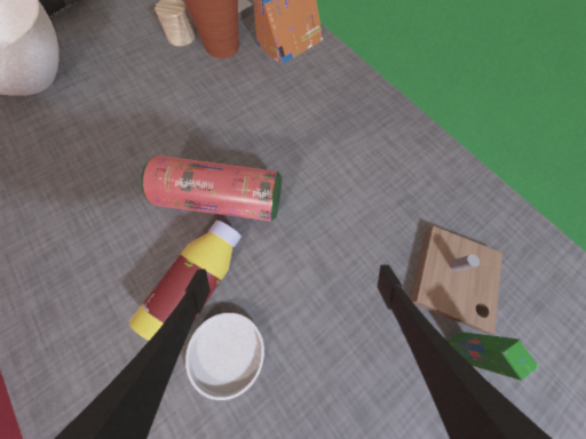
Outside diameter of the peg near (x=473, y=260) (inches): 0.5
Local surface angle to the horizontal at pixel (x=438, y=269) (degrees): 0
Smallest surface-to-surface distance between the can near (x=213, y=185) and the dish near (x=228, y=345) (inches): 3.7
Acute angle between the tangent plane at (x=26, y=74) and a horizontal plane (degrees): 64
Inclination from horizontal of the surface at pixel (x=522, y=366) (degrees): 1
